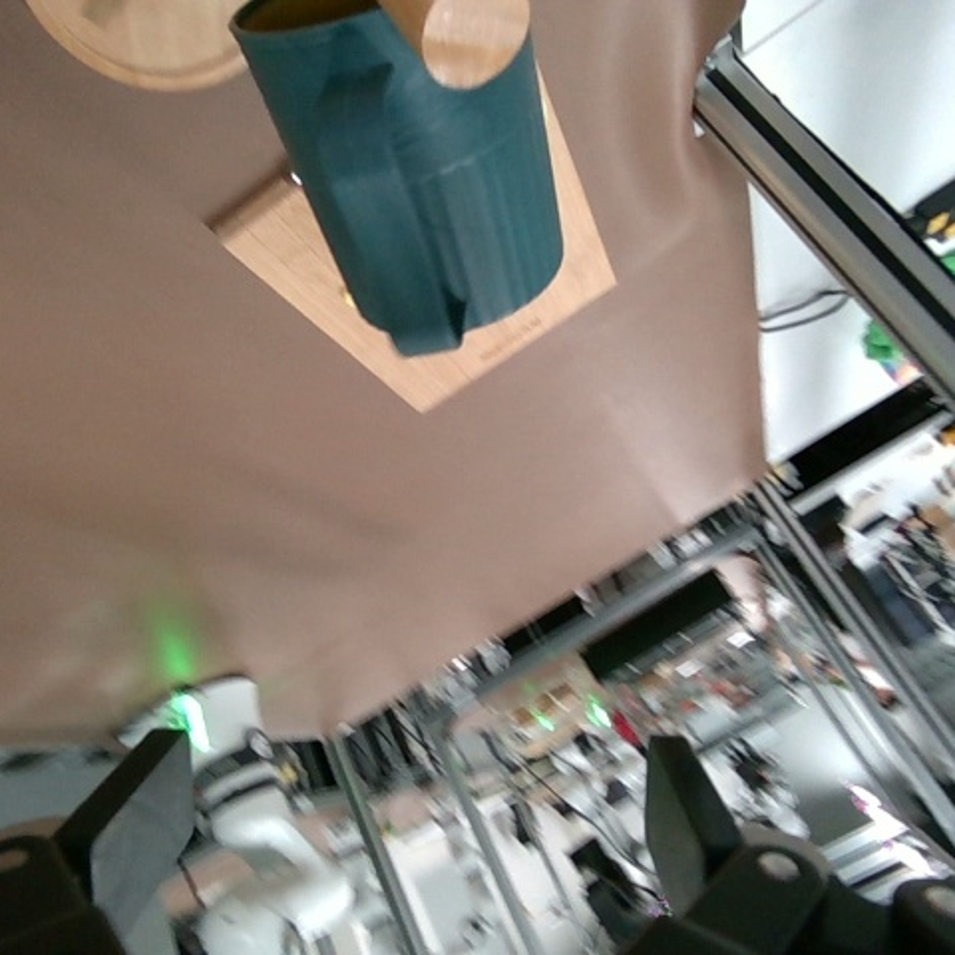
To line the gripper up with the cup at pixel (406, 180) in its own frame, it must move 13.7 cm up.
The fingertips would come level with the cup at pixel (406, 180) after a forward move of 4.5 cm.
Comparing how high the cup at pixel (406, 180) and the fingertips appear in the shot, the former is higher.
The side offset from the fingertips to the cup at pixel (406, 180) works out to 0.6 cm to the left.
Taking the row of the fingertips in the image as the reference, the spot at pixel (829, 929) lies below it.
